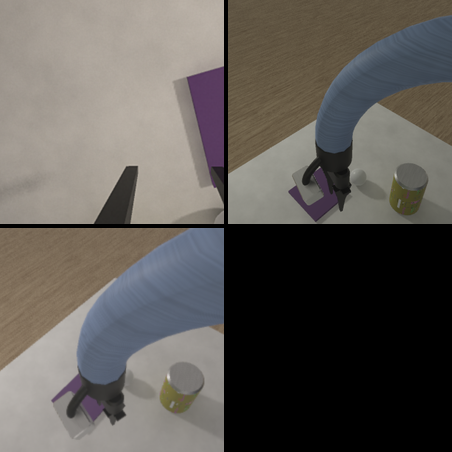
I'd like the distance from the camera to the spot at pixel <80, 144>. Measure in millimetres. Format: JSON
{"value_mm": 201}
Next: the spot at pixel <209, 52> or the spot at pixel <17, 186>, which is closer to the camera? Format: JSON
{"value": "spot at pixel <209, 52>"}
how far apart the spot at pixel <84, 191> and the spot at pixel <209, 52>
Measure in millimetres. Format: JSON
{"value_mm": 176}
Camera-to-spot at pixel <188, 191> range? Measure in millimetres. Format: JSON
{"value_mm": 191}
